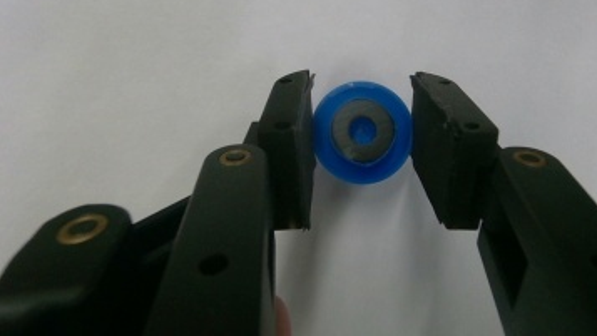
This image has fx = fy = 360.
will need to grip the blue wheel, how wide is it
approx. 2.6cm

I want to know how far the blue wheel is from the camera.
approx. 9.8cm

